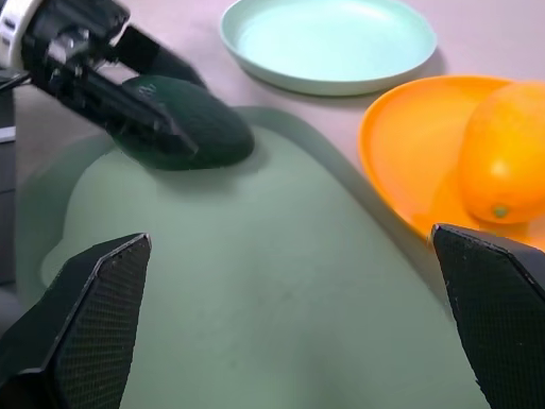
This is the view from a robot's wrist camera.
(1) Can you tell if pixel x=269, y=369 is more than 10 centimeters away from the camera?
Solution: Yes
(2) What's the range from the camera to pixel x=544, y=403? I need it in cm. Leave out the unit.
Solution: 6.5
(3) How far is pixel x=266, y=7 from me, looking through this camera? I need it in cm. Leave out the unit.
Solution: 43.6
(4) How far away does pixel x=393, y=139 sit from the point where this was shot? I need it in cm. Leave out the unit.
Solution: 29.5
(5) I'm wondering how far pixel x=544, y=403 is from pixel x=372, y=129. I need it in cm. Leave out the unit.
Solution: 24.6
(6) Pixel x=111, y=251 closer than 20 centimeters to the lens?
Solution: Yes
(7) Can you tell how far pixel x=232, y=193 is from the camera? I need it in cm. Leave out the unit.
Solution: 25.9
